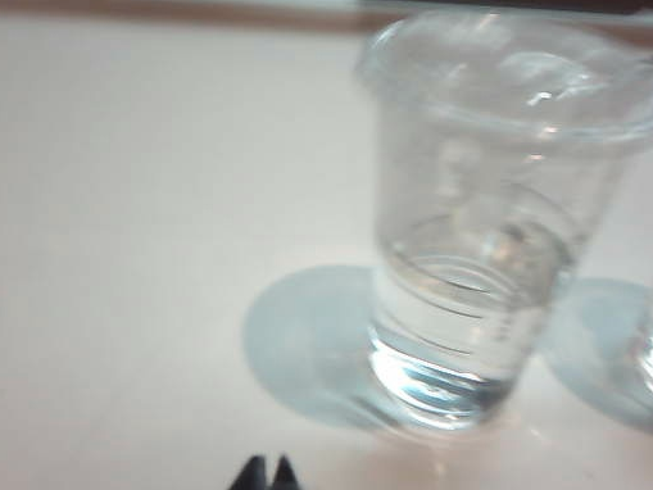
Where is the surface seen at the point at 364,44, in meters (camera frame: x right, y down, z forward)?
(0.041, -0.214, 0.623)

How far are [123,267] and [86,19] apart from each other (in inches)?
16.74

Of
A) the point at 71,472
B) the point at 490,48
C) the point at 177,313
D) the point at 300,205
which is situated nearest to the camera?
the point at 490,48

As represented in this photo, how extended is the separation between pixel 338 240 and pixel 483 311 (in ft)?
0.516

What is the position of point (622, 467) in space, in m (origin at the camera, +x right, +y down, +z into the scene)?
(0.121, 0.091, 0.239)

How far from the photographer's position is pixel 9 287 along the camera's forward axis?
0.968 ft

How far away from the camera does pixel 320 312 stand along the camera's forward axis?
0.973 ft

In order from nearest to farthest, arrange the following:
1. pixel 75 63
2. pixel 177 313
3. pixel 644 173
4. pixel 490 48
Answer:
pixel 490 48 → pixel 177 313 → pixel 644 173 → pixel 75 63

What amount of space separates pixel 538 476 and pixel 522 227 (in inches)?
4.61

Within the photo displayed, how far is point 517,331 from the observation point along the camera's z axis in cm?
20.8

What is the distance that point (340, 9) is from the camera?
0.716 meters

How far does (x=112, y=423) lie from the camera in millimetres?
237

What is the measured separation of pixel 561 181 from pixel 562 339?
0.520 ft

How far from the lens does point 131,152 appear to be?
41.1cm

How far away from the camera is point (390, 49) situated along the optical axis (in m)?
0.182

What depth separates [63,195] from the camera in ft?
1.189

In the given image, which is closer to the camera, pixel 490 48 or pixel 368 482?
pixel 490 48

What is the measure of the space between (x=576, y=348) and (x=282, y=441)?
0.154 metres

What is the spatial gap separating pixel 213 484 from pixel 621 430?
174 millimetres

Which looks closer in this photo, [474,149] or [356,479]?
[474,149]

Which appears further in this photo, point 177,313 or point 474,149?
point 177,313

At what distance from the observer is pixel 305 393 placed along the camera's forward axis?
256 millimetres

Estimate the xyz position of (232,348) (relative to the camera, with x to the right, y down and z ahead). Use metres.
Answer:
(-0.044, 0.049, 0.273)
